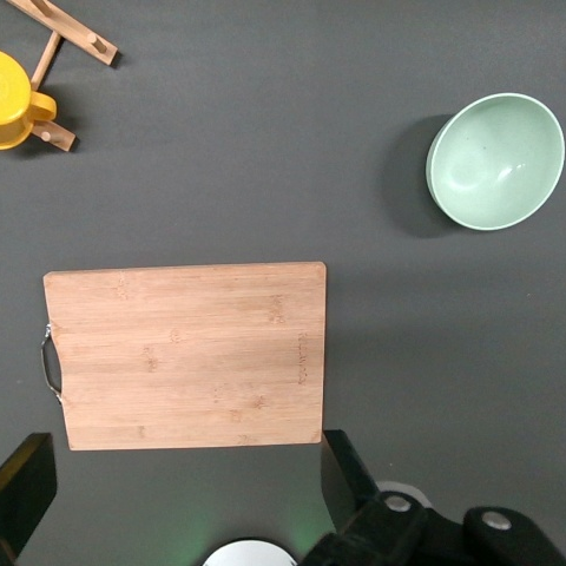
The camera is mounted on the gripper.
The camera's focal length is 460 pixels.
- To keep the part of the wooden cutting board near (x=185, y=354) in the shot while discarding one half, right or left, which half goes?
a. right
b. left
- a
- To centre the wooden cutting board near (x=185, y=354) in the shot, which way should the camera pan, right or left?
a. left
b. right
- a
